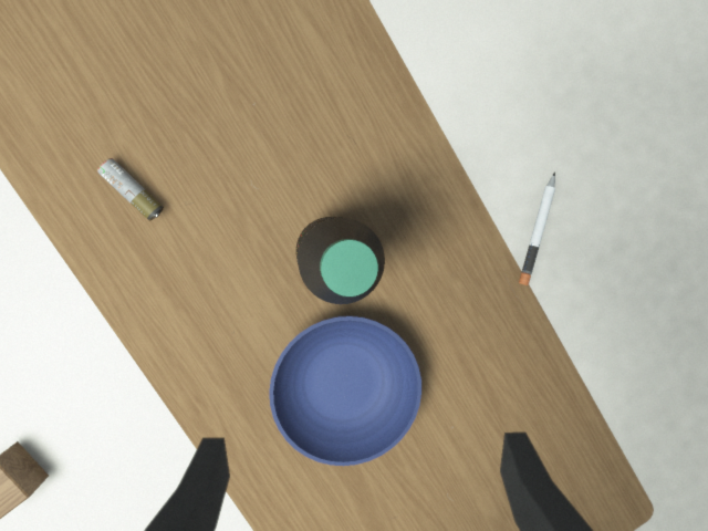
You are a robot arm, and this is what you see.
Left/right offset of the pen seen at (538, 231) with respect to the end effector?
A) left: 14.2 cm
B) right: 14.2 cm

B)

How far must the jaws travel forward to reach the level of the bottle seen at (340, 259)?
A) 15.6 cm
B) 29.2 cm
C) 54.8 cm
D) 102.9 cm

A)

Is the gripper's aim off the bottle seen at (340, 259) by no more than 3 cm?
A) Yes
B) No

A)

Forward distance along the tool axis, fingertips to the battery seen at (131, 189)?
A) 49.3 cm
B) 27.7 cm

B)

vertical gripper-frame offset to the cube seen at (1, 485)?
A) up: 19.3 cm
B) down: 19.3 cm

B)

